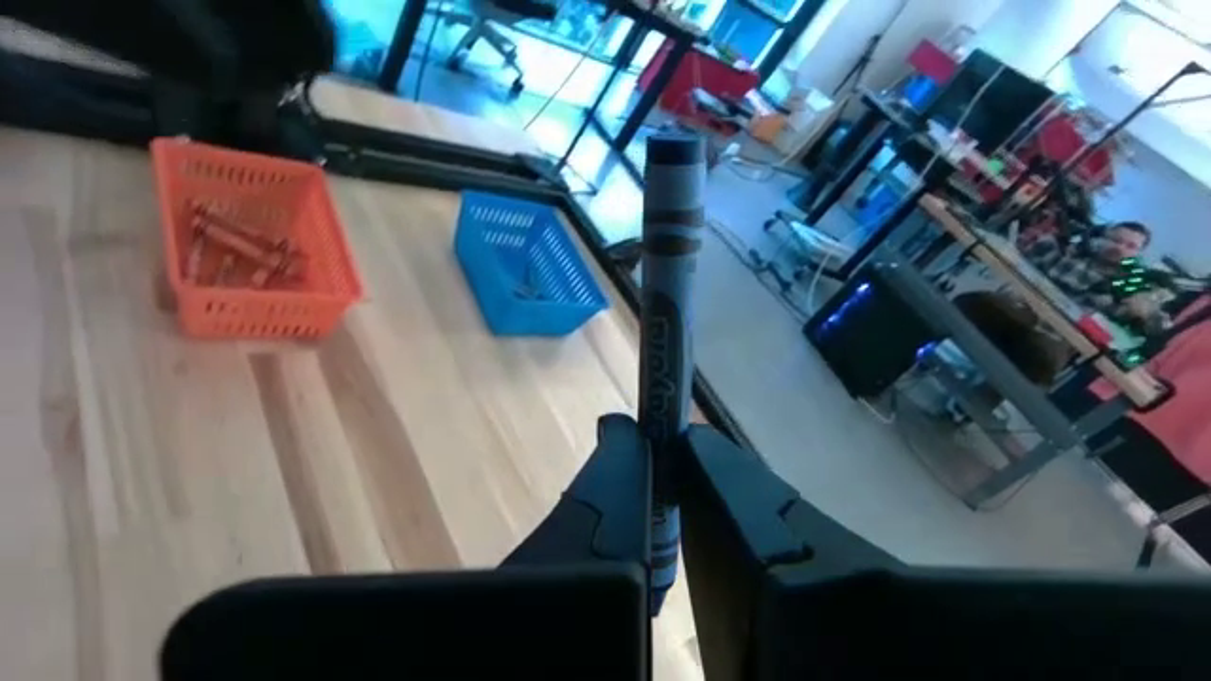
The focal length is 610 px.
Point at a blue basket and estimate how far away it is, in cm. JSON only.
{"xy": [526, 265], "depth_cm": 66.6}
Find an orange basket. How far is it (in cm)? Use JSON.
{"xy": [256, 239], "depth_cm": 46.7}
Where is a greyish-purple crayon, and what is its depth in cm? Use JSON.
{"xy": [666, 284], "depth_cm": 9.0}
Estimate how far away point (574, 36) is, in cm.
358.1
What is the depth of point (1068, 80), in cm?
394.1
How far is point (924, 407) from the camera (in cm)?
330.5
